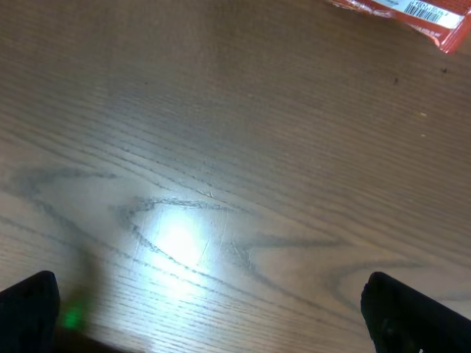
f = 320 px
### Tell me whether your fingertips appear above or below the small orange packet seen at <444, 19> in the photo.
Below

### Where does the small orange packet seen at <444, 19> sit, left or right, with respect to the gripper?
Right

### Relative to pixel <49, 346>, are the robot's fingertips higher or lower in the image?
Higher

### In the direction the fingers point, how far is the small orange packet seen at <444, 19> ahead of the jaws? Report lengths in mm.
~172 millimeters

